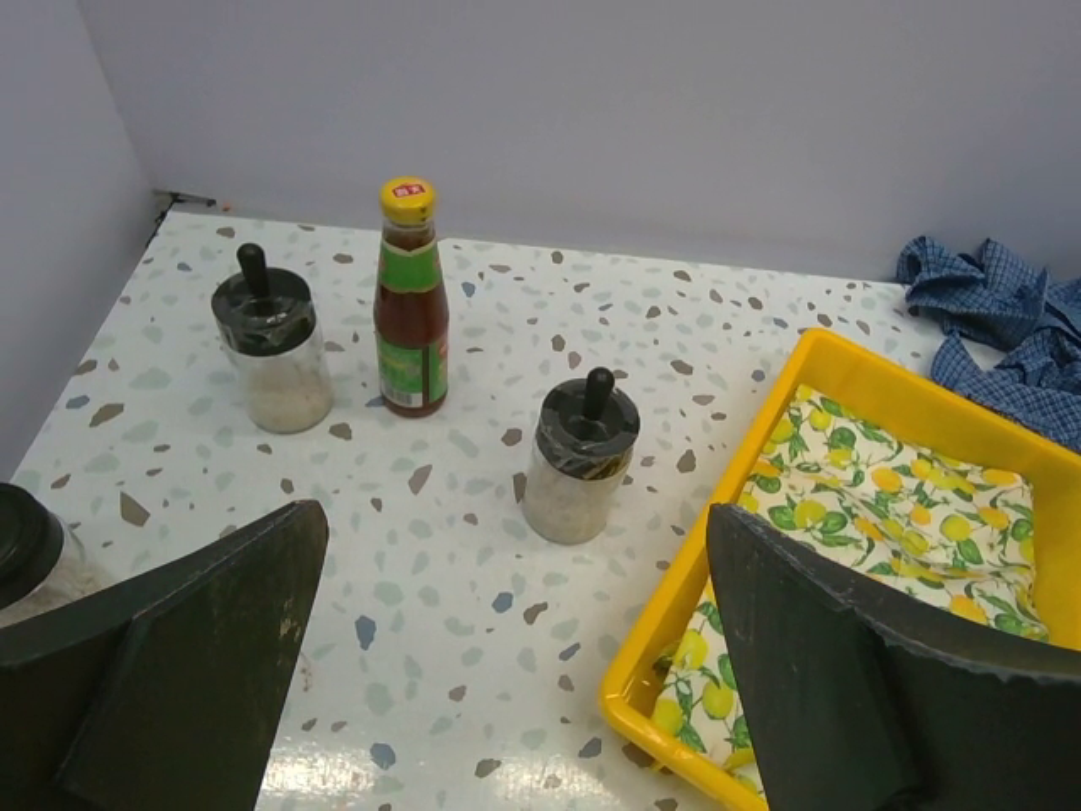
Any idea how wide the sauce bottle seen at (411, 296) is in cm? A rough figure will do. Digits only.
5
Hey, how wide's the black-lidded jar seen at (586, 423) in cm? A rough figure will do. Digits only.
6
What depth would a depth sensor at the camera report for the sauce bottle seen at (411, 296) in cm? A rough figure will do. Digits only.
43
